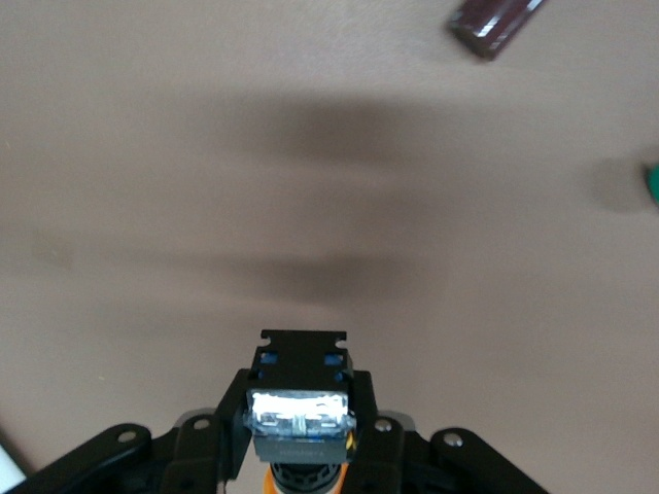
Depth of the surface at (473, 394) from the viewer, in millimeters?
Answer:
300 mm, roughly.
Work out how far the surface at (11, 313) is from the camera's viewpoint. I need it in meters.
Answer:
It's roughly 0.303 m from the lens.
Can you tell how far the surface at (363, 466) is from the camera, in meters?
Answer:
Roughly 0.094 m.
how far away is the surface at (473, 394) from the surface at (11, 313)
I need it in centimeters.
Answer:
Just about 35.8 cm.
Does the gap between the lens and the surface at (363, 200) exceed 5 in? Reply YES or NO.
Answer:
YES
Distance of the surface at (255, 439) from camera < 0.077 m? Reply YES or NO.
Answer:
NO
